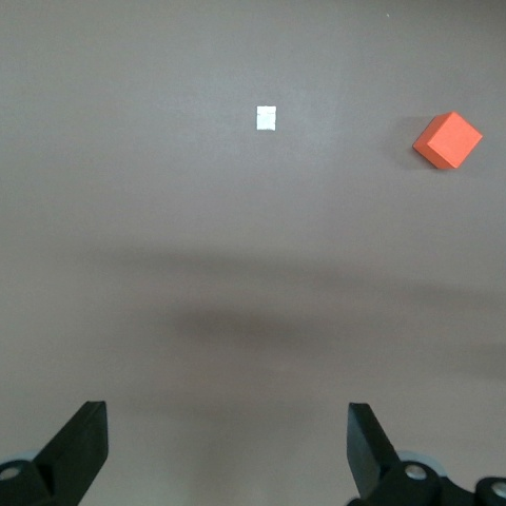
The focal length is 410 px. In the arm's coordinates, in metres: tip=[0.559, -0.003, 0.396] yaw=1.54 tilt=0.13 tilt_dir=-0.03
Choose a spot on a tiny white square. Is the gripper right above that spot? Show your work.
Tiny white square: at (266, 120)
Going straight down, the gripper lands at: (246, 238)
Gap right in the picture ≈ 0.029 m
Gap up in the picture ≈ 0.153 m
Picture right, in the arm's axes = (cos(yaw), sin(yaw)) = (cos(1.54), sin(1.54)) = (0.031, 1.000)
Picture up, in the arm's axes = (-sin(yaw), cos(yaw)) = (-1.000, 0.031)
Move = gap right × picture right + gap up × picture up = 0.029 × (0.031, 1.000) + 0.153 × (-1.000, 0.031) = (-0.152, 0.034) m
Target = tip + move = (0.559, -0.003) + (-0.152, 0.034) = (0.407, 0.031) m
Length of the move = √((-0.152)² + 0.034²) = 0.156 m
Lined up (within 0.02 m)? 0.156 ≥ 0.02, so no
